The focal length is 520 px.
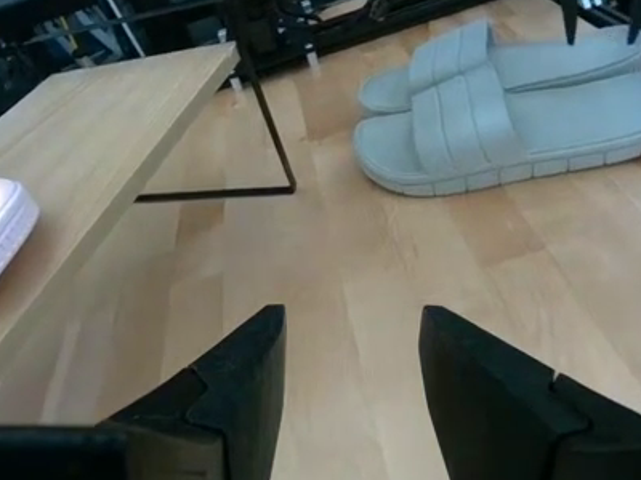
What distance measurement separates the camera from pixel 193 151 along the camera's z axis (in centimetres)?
59.9

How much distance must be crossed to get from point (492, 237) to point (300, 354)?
0.161 m

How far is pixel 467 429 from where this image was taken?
0.082 metres

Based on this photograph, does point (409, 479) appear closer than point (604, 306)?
Yes

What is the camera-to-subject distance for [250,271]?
1.378 ft

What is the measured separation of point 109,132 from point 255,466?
0.960 ft

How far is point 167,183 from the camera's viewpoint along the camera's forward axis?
1.841ft

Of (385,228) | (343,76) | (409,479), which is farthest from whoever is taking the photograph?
(343,76)

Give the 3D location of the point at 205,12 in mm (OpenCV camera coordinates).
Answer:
(-214, -425, 957)

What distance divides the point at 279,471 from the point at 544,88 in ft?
1.245

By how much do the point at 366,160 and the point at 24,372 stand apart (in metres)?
0.327

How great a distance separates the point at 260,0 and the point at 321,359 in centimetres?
48.7

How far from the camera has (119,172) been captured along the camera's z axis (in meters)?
0.278

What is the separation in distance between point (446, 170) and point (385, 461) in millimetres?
223

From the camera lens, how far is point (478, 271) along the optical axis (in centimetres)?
36.0

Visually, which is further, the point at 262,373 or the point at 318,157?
the point at 318,157

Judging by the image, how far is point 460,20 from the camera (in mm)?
670

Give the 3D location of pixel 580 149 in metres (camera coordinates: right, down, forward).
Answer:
(0.194, -0.067, 0.391)

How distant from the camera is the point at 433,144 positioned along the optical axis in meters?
0.403

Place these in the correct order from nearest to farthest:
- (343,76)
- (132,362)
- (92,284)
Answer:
(132,362)
(92,284)
(343,76)

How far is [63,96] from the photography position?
400mm

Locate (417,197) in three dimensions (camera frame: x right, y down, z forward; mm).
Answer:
(80, -35, 434)

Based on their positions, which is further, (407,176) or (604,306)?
(407,176)
